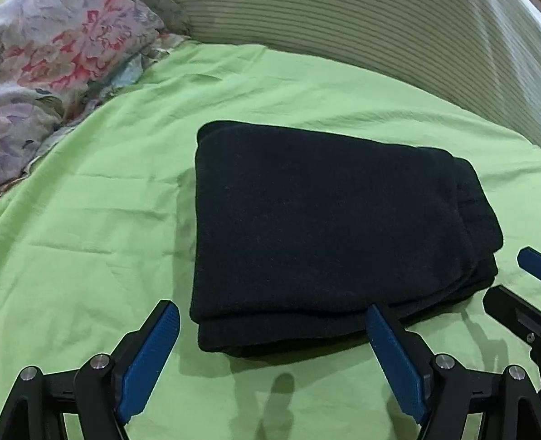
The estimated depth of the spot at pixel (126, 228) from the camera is 21.2cm.
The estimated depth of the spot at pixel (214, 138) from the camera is 19.3cm.
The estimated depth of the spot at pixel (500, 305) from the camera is 11.9cm.
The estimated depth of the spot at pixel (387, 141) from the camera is 30.4cm.
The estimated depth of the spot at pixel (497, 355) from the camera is 17.7cm.
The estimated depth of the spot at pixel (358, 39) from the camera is 32.9cm.
